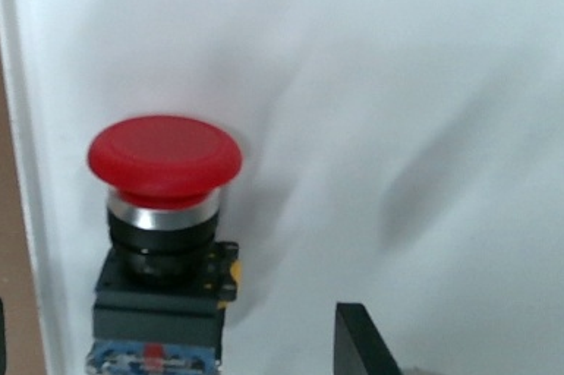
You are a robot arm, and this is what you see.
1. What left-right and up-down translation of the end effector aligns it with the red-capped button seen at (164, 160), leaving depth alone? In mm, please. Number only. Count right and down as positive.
(-4, -42)
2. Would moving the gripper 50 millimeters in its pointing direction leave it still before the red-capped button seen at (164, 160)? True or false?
False.
